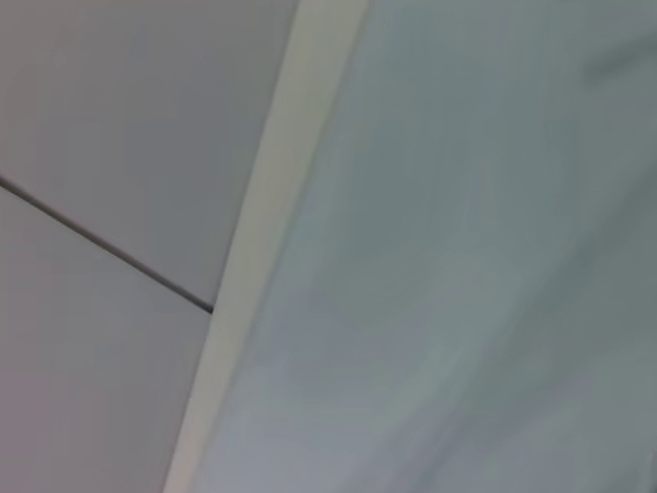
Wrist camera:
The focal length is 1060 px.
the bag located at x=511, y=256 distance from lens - 0.376 m
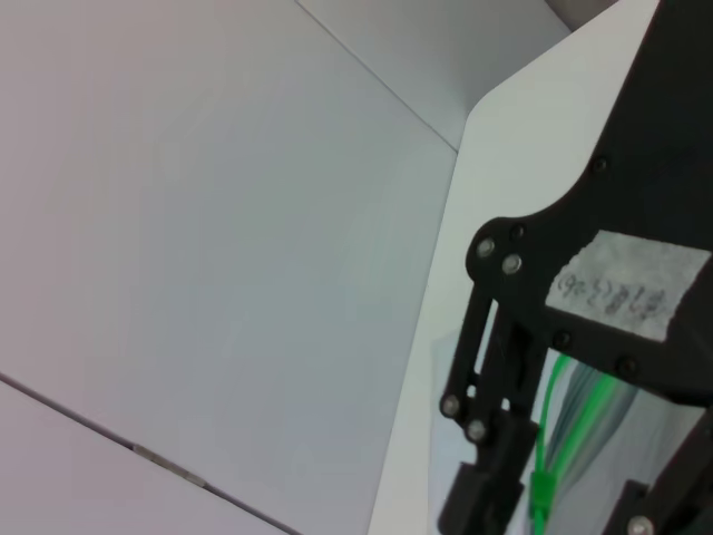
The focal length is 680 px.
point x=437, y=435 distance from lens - 0.446 m
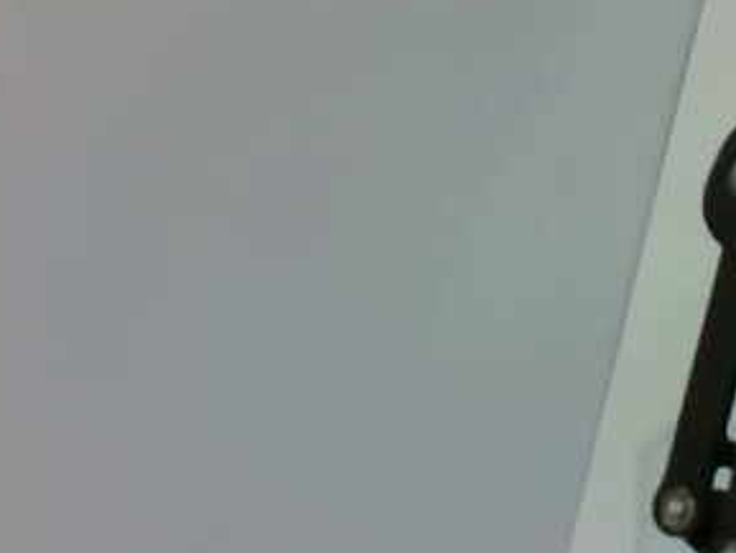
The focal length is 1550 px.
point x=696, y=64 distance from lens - 0.630 m
